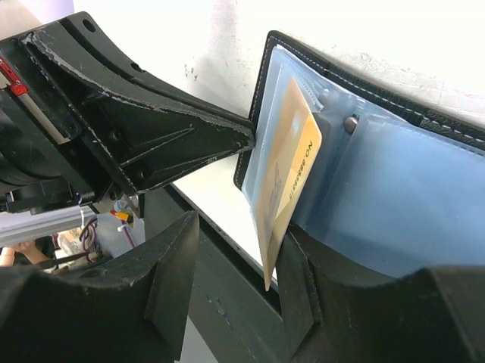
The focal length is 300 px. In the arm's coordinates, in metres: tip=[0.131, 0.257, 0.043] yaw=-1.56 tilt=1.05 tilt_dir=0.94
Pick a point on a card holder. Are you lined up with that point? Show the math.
Card holder: at (386, 200)
Where the gripper would land if lowered vertically: (260, 210)
Offset right in the picture ≈ 0.057 m
Offset up in the picture ≈ 0.020 m
Picture right, in the arm's axes = (cos(yaw), sin(yaw)) = (cos(-1.56), sin(-1.56)) = (0.011, -1.000)
Picture up, in the arm's axes = (-sin(yaw), cos(yaw)) = (1.000, 0.011)
Move = offset right × picture right + offset up × picture up = 0.057 × (0.011, -1.000) + 0.020 × (1.000, 0.011) = (0.021, -0.057) m
Goal = tip + move = (0.131, 0.257) + (0.021, -0.057) = (0.152, 0.200) m
Distance to move = √(0.021² + (-0.057)²) = 0.061 m
Lined up (within 0.02 m)? 0.061 ≥ 0.02, so no
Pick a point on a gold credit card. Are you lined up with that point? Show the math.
Gold credit card: at (297, 139)
Where the gripper would land if lowered vertically: (260, 210)
Offset right in the picture ≈ 0.029 m
Offset up in the picture ≈ 0.043 m
Picture right, in the arm's axes = (cos(yaw), sin(yaw)) = (cos(-1.56), sin(-1.56)) = (0.011, -1.000)
Picture up, in the arm's axes = (-sin(yaw), cos(yaw)) = (1.000, 0.011)
Move = offset right × picture right + offset up × picture up = 0.029 × (0.011, -1.000) + 0.043 × (1.000, 0.011) = (0.043, -0.029) m
Goal = tip + move = (0.131, 0.257) + (0.043, -0.029) = (0.174, 0.228) m
Distance to move = √(0.043² + (-0.029)²) = 0.052 m
Lined up (within 0.02 m)? 0.052 ≥ 0.02, so no
